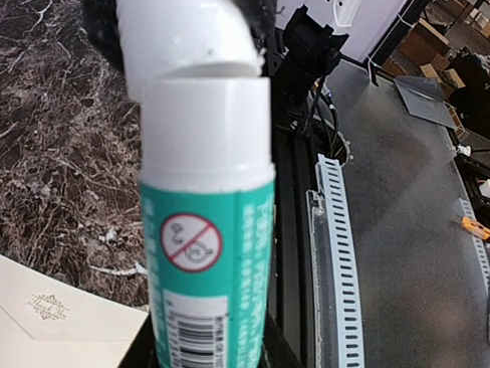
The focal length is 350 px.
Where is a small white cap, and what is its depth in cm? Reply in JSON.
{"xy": [205, 127], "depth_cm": 4.9}
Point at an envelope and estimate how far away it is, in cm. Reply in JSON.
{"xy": [0, 318], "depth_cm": 23.1}
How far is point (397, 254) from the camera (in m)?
0.41
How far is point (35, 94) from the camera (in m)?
0.40
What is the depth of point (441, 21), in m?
3.43
